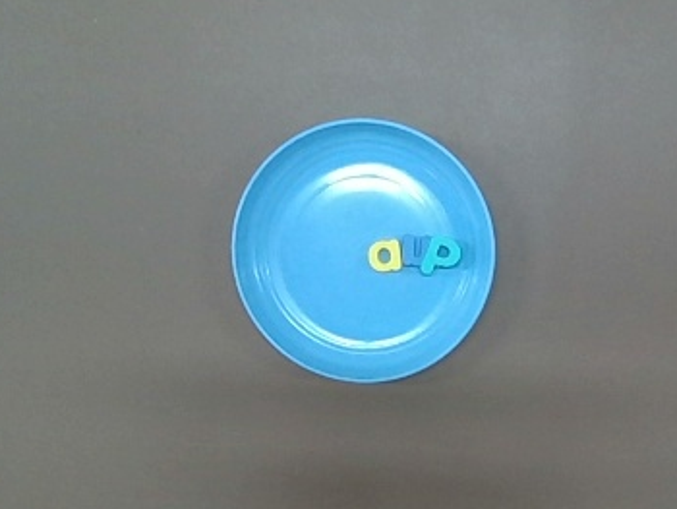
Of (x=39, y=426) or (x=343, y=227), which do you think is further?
(x=39, y=426)

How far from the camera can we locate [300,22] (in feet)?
1.927

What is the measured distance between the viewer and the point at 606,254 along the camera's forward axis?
1.874 ft

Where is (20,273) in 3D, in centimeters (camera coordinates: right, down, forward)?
(-24.6, 1.7, 62.4)

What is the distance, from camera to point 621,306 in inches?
22.52

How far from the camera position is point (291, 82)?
59.1cm

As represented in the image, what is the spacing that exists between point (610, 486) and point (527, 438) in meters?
0.082

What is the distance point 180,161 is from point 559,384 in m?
0.344

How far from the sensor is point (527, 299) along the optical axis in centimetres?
58.0

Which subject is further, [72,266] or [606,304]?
[72,266]

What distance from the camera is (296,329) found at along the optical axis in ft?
1.937

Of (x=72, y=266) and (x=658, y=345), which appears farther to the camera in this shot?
(x=72, y=266)

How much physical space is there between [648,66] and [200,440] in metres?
0.459

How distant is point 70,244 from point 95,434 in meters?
0.153

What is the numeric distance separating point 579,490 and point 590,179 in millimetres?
253

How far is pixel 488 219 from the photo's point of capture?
553mm

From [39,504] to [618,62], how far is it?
1.907 ft

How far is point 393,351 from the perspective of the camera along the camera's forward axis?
582 mm

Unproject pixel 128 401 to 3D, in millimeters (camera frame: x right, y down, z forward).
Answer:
(-167, 119, 621)

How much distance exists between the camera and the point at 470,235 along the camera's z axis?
0.568 metres

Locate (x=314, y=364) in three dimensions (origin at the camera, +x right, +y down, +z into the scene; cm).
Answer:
(-1.8, 8.6, 58.2)
